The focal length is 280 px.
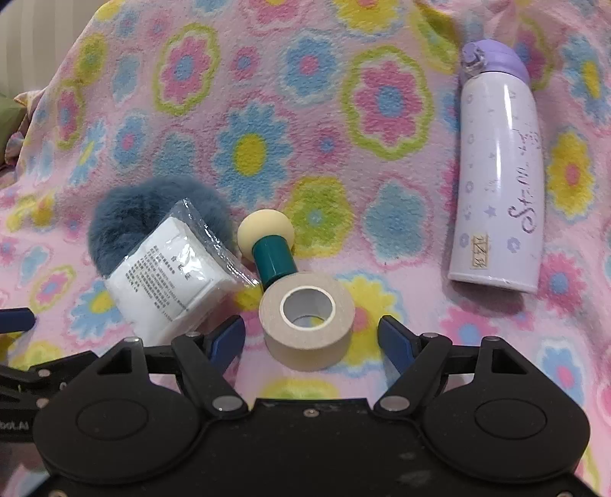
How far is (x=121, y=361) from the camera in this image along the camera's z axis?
71 mm

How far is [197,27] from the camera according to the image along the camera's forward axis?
0.166 meters

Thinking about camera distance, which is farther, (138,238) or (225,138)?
(225,138)

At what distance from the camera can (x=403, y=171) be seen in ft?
0.596

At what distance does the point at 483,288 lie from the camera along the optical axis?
168 millimetres

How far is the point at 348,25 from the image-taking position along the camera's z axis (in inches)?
6.12

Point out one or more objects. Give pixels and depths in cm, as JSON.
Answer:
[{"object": "tape roll", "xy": [307, 319], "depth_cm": 14.7}]

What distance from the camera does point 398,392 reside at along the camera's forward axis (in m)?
0.060

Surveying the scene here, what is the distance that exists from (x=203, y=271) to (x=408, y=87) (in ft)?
0.582

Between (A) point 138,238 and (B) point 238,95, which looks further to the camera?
(B) point 238,95

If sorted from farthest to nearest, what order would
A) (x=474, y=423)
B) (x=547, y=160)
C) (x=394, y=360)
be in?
1. (x=547, y=160)
2. (x=394, y=360)
3. (x=474, y=423)

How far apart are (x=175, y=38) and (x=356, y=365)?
281mm

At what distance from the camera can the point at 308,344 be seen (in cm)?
12.4

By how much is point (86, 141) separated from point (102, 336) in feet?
0.687

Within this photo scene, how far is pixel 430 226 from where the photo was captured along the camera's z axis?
18.6cm

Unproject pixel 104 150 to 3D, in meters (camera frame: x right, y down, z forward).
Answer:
(-0.196, -0.098, 0.203)

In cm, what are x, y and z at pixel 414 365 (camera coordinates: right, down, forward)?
(2.8, 3.1, 7.2)

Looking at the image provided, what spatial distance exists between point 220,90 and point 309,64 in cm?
6.9
